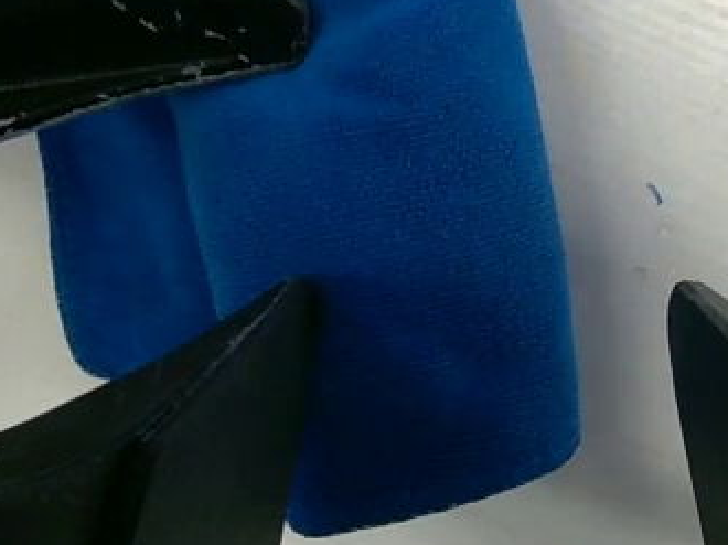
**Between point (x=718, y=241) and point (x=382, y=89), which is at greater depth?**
The more distant is point (x=718, y=241).

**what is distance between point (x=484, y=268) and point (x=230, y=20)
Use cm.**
Roughly 5.9cm in a straight line.

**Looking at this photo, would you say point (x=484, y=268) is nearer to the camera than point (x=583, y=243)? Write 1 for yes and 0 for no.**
1

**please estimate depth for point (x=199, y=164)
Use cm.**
The camera is 16.0cm from point (x=199, y=164).

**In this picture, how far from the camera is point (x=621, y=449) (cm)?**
19.1cm from the camera.

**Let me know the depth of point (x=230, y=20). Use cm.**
Roughly 14.5cm.

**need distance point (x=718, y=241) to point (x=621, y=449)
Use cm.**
Roughly 5.1cm.

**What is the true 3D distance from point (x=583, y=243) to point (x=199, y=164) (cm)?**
Roughly 8.2cm in a straight line.

